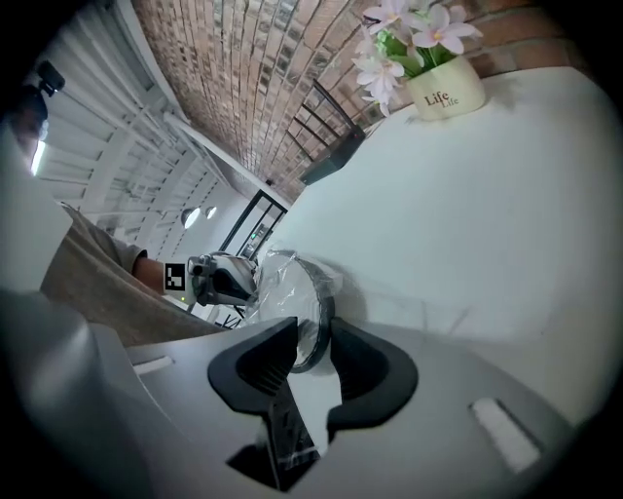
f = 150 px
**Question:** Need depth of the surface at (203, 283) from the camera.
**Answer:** I'd say 237 millimeters.

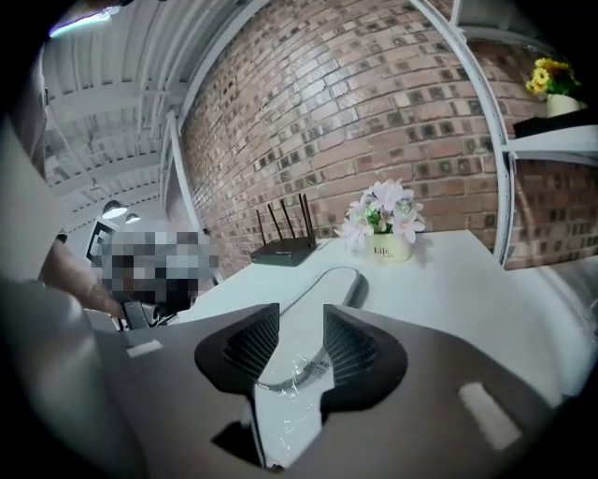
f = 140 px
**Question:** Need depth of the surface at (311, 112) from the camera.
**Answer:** I'd say 468 millimeters.

